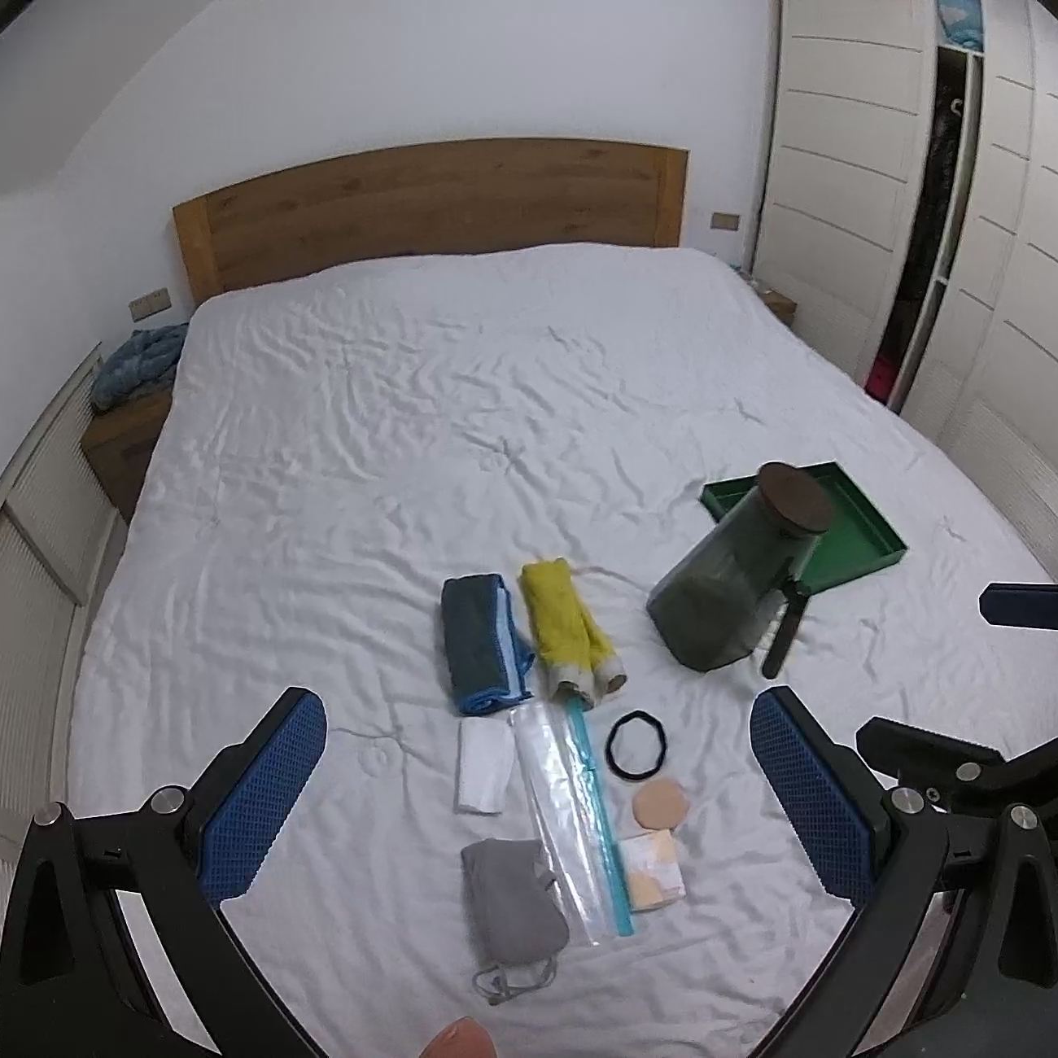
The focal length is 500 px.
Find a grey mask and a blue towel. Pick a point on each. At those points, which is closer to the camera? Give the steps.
Grey mask: at (516, 908), depth ≈ 33.9 cm
Blue towel: at (481, 641), depth ≈ 50.5 cm
Depths: 33.9 < 50.5
Answer: grey mask
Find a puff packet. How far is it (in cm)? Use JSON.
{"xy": [654, 869], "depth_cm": 37.8}
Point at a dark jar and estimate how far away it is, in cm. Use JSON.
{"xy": [736, 587], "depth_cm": 46.7}
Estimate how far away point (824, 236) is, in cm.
144.0
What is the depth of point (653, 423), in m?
0.848
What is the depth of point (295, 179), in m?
1.120
